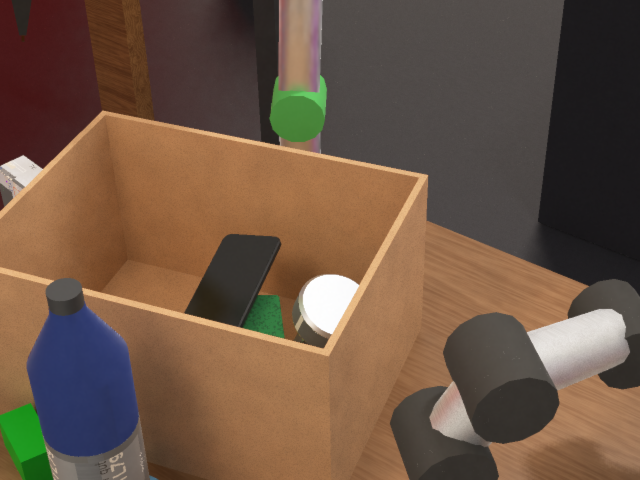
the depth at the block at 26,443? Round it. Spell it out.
One hundred eighteen centimetres.
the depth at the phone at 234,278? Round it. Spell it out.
One hundred twenty-four centimetres.
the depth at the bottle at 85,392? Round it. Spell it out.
Ninety-seven centimetres.
